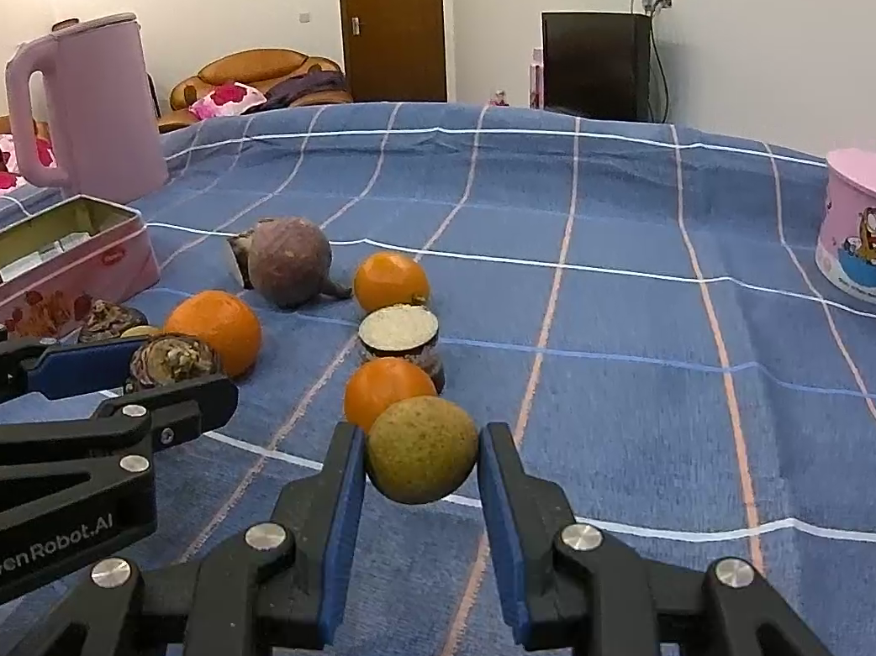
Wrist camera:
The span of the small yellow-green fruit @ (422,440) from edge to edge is 2.4 centimeters.
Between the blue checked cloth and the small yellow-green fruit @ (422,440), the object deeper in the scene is the blue checked cloth.
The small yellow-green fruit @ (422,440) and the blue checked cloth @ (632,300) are 19.9 centimeters apart.
